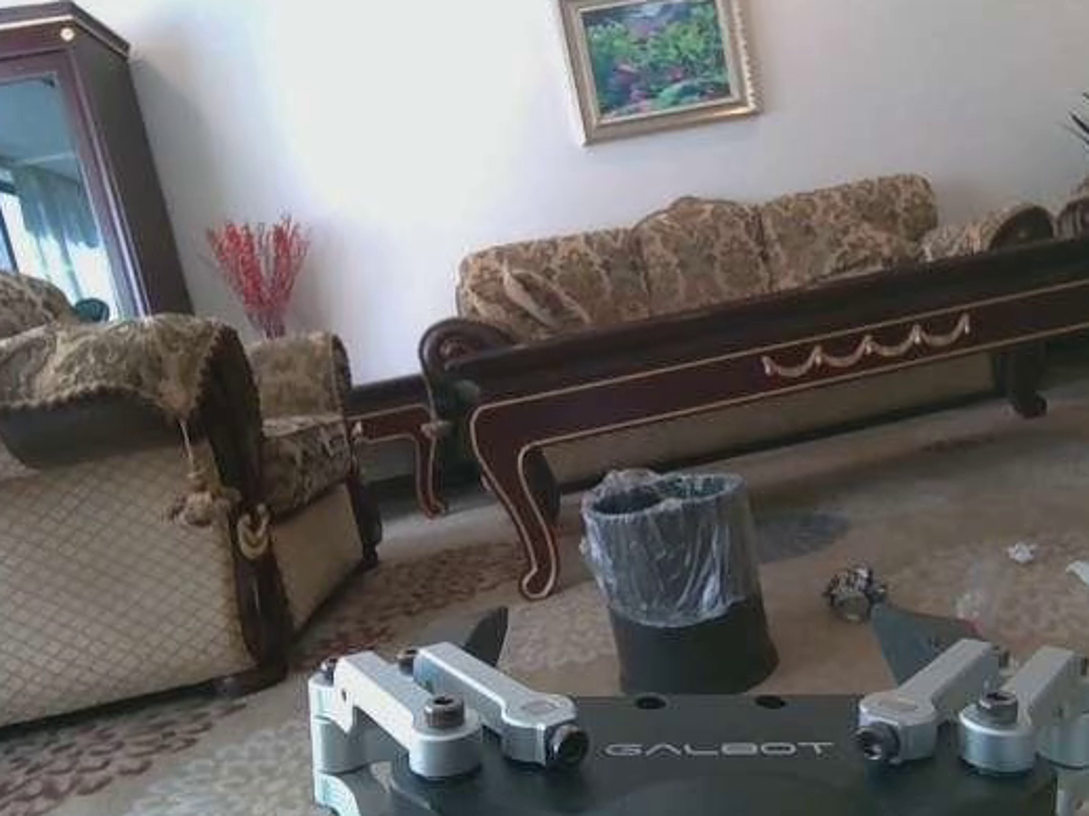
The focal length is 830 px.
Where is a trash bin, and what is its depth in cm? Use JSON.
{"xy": [668, 548], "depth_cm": 104.6}
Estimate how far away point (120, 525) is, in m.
1.376
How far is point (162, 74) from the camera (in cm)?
339.6
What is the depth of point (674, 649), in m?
1.057
